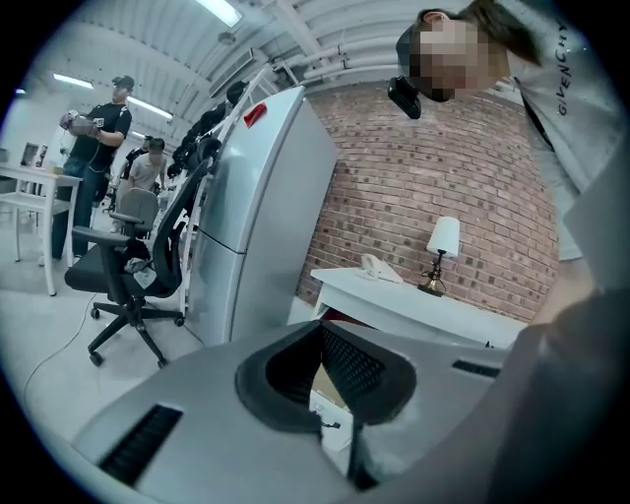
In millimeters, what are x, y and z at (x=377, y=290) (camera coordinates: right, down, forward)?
(168, 115, 389)

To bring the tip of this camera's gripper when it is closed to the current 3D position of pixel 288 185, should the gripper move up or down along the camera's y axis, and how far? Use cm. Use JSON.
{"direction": "up", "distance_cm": 36.2}

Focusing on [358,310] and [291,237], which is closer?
[358,310]

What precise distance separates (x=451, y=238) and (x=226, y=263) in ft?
3.29

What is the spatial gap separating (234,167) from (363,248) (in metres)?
0.85

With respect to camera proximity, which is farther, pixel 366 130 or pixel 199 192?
pixel 366 130

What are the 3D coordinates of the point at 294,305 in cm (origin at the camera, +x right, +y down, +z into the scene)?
(-16.8, 42.6, 108.0)

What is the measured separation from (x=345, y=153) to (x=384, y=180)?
0.40m

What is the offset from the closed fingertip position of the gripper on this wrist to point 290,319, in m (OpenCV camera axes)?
(-0.212, 0.493, 0.978)

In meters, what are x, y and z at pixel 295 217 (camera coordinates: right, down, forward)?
(-0.115, -0.178, 0.789)

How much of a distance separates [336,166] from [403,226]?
2.167 ft

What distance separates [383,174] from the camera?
34.27 inches

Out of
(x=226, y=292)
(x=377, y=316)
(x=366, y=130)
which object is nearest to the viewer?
(x=377, y=316)

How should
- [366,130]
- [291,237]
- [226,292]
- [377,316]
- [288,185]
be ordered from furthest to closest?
[366,130]
[291,237]
[288,185]
[226,292]
[377,316]

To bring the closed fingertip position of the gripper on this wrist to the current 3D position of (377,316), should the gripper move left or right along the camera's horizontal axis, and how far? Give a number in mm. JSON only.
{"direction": "right", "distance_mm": 144}

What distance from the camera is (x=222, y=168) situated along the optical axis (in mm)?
687

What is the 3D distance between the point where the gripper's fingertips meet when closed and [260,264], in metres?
0.62

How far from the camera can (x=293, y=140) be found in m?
0.60

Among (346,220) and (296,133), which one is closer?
(296,133)

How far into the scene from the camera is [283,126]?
51.2cm

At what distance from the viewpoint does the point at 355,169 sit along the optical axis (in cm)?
96.3

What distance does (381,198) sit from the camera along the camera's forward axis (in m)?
0.87

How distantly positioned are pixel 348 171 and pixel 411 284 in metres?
0.86

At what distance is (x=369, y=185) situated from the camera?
2.989 ft

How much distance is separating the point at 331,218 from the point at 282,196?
452 millimetres

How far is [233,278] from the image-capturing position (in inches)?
21.89

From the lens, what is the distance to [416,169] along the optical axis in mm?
768
